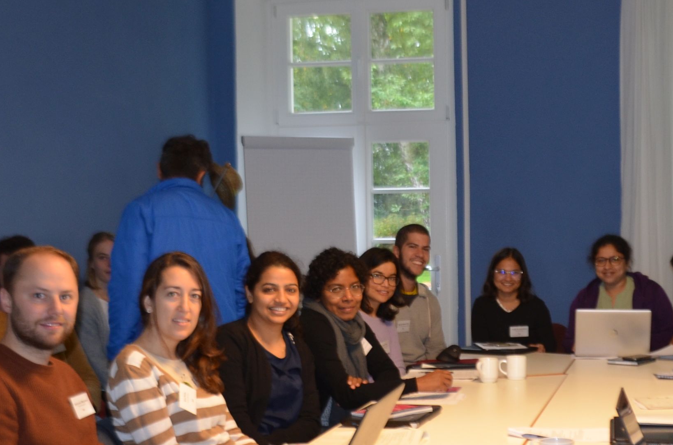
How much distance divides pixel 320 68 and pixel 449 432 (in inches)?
177

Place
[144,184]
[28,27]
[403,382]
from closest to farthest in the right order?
[403,382]
[28,27]
[144,184]

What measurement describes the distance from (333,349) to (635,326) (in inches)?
69.2

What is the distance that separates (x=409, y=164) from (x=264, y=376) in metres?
3.76

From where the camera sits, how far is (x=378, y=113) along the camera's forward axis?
702 centimetres

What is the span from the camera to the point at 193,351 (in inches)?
119

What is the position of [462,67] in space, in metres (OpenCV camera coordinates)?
(0.88, -1.06, 6.69)

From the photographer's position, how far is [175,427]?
115 inches

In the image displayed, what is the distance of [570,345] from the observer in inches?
234

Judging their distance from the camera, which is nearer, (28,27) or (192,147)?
(192,147)

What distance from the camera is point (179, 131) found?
6.68 meters

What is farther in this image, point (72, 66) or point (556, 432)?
point (72, 66)

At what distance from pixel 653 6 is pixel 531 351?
8.37 feet

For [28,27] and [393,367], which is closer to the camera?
[393,367]

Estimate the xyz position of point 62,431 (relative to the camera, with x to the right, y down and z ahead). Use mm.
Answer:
(-692, 538, 2503)

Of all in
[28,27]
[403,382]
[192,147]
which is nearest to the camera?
[403,382]

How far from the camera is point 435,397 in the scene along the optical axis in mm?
3739

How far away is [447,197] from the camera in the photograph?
6.83m

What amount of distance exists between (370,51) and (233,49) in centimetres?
97

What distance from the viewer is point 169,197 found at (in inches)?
153

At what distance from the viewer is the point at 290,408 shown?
3575 millimetres

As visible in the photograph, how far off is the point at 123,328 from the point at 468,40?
12.2 ft

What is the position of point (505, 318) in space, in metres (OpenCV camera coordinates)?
(1.02, 0.58, 5.69)
